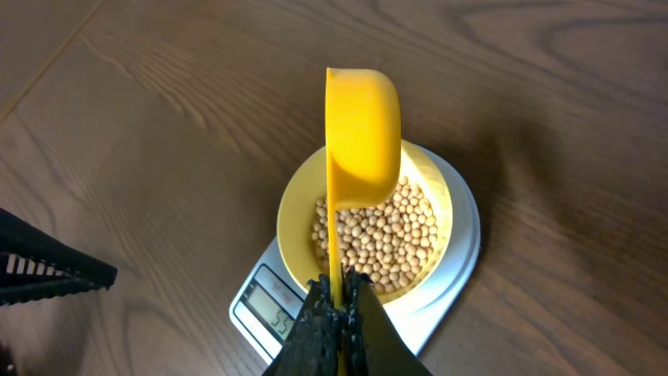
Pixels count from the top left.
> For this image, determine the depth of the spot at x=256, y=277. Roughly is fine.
I'd estimate 0.31 meters.
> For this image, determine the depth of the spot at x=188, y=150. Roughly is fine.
I'd estimate 0.43 meters.
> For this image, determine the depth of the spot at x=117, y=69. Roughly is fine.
I'd estimate 0.58 meters.
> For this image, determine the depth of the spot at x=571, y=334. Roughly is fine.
I'd estimate 0.22 meters.
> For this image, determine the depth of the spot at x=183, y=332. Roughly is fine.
I'd estimate 0.34 meters.
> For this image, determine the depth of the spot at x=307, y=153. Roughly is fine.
I'd estimate 0.36 meters.
